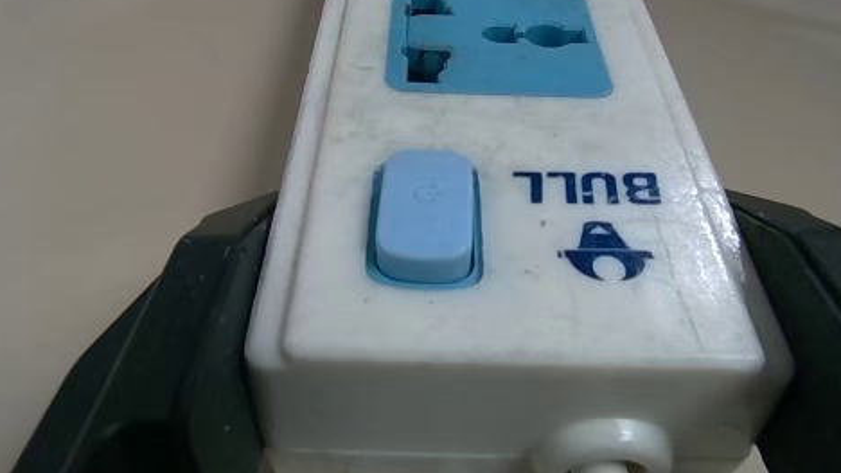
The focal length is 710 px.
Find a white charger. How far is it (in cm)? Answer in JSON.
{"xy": [514, 304], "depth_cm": 7.5}
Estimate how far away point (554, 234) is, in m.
0.082
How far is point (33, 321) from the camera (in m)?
0.103
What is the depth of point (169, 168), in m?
0.129
